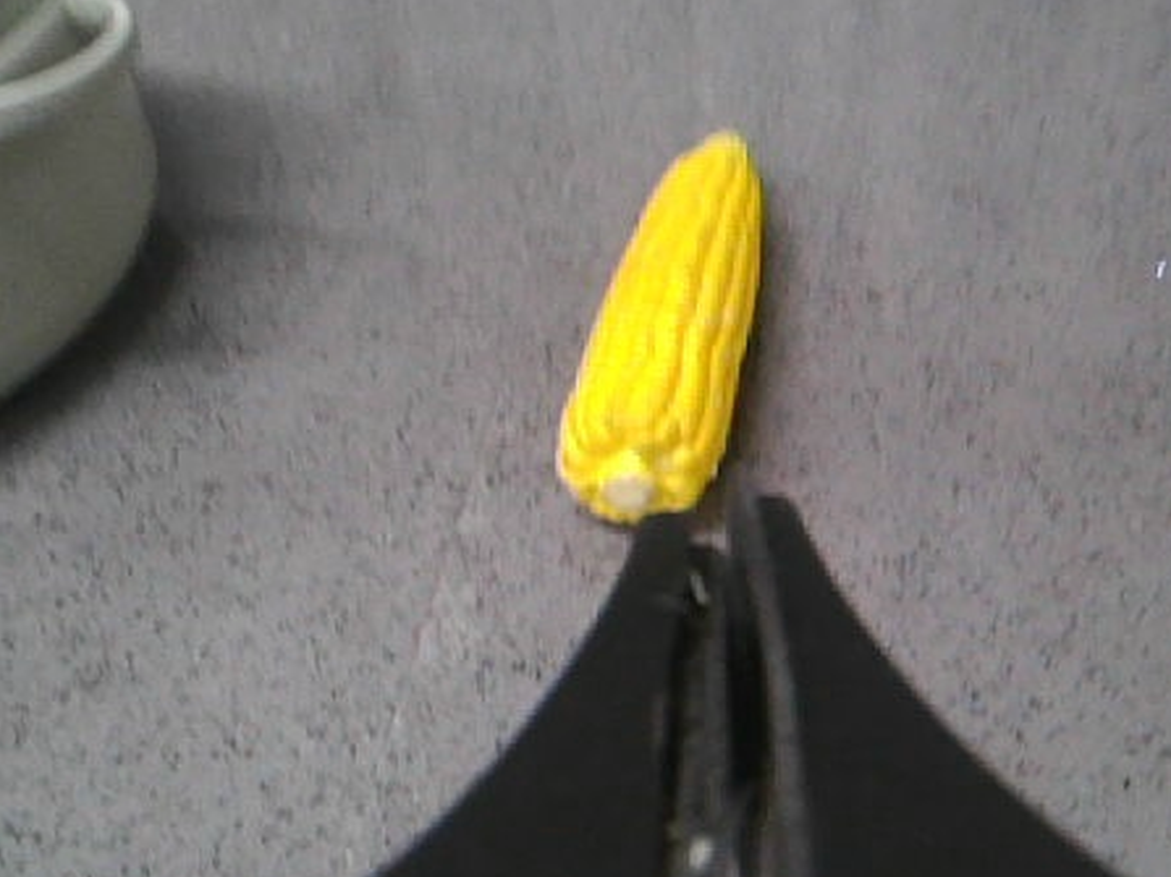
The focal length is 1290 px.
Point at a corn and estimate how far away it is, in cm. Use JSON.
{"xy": [643, 428], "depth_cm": 35.6}
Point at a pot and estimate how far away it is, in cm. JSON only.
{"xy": [9, 140], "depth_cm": 37.2}
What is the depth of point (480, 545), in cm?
38.2
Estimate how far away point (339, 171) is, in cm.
52.8
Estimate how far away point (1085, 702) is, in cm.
34.1
